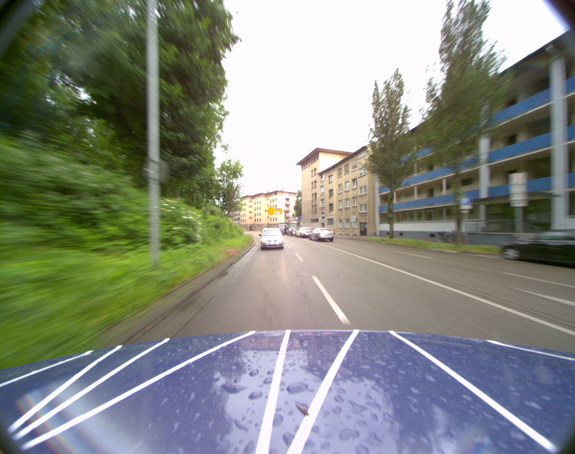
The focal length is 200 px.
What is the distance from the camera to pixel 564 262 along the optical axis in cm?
726

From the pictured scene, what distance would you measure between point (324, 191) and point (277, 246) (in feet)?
101

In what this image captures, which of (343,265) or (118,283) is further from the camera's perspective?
(343,265)

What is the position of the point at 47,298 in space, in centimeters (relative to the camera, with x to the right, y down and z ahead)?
(-360, 103, 302)

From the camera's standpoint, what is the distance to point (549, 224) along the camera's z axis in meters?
11.9

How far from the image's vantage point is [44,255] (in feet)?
16.6

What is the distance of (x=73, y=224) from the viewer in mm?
5966

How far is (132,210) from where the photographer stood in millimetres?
7513

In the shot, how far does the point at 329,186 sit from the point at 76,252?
38.4 meters

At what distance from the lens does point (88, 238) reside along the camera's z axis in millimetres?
5966

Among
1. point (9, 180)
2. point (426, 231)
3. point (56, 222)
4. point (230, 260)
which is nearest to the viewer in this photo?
point (9, 180)

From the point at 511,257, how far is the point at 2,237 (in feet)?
55.0

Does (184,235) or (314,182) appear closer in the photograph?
(184,235)

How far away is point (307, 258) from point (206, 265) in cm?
513

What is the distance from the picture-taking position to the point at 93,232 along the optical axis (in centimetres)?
651

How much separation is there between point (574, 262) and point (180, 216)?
585 inches

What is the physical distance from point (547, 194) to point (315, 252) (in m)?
14.3

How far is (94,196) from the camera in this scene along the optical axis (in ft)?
21.1

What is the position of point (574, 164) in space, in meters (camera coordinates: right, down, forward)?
(16.82, -3.80, 11.89)

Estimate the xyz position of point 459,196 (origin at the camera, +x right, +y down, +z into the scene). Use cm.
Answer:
(1036, -200, 1225)

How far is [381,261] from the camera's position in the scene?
946 cm

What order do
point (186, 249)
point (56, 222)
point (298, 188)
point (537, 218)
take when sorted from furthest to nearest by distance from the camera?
point (298, 188) → point (537, 218) → point (186, 249) → point (56, 222)

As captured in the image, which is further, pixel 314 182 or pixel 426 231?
pixel 314 182
